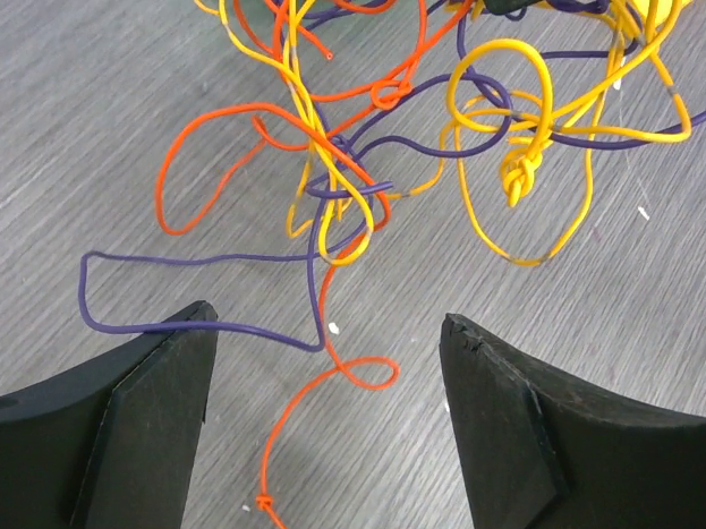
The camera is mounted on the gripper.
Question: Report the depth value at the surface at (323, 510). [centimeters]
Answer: 19.8 cm

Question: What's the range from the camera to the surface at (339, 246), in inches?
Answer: 8.9 in

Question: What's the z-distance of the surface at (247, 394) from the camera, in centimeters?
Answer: 20.4 cm

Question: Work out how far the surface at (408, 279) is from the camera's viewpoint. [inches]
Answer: 9.2 in

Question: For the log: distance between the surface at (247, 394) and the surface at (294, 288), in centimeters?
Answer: 5.0 cm

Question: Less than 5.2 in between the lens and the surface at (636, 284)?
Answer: no

